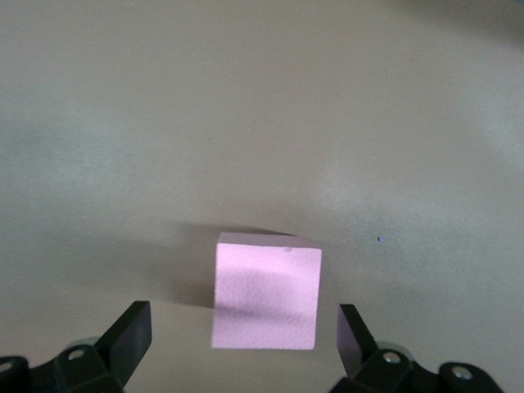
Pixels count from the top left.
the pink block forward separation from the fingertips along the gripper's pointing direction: 1.3 cm
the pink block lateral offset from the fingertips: Right: 1.2 cm
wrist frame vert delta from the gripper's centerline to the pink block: Up: 2.0 cm
